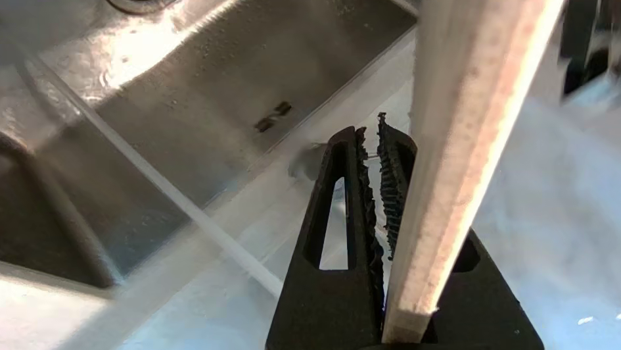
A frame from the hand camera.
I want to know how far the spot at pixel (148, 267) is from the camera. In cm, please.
~45.8 cm
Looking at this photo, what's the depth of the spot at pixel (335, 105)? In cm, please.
~51.7 cm
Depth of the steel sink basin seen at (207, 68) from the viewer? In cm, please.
~53.7 cm
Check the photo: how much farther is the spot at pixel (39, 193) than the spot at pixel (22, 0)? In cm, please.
~7.8 cm
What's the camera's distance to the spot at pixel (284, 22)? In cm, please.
~55.7 cm
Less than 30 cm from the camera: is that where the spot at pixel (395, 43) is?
no
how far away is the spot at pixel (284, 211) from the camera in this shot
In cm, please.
~54.9 cm
